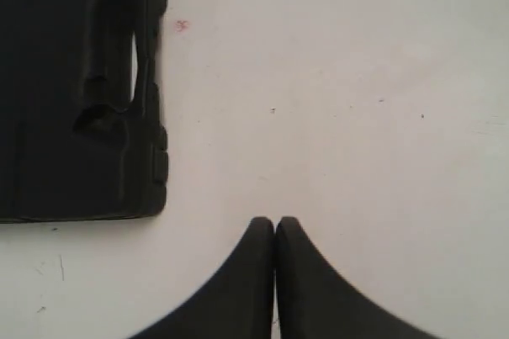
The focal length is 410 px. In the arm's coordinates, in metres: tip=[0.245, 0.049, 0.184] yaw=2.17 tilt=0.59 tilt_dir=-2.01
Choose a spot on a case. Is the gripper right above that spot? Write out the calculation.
Case: pixel (76, 97)
Spot straight below the gripper: (351, 239)
Error right in the image ≈ -0.219 m
Error up in the image ≈ 0.111 m
Image right, in the arm's axes = (cos(yaw), sin(yaw)) = (cos(2.17), sin(2.17)) = (-0.564, 0.826)
Image up, in the arm's axes = (-sin(yaw), cos(yaw)) = (-0.826, -0.564)
Move = error right · image right + error up · image up = -0.219 · (-0.564, 0.826) + 0.111 · (-0.826, -0.564) = (0.032, -0.243) m
New position = tip + move = (0.245, 0.049) + (0.032, -0.243) = (0.277, -0.194) m
Length of the move = √(0.032² + (-0.243)²) = 0.245 m
Lined up (within 0.02 m)? 0.245 ≥ 0.02, so no
